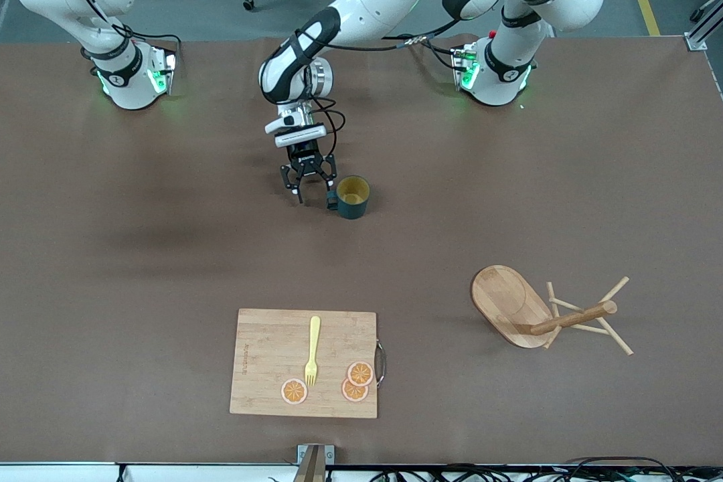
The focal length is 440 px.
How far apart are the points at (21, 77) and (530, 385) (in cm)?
164.5
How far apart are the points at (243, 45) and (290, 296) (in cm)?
80.8
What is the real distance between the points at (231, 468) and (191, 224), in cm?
59.4
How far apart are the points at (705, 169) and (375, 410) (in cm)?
110.5
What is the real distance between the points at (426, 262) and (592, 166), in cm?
54.9
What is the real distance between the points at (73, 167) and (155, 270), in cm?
40.0
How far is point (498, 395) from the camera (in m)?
0.995
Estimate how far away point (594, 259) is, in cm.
111.2
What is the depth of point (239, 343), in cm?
103.7
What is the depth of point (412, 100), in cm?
128.8
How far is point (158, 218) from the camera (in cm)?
117.1
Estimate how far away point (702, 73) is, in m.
1.305
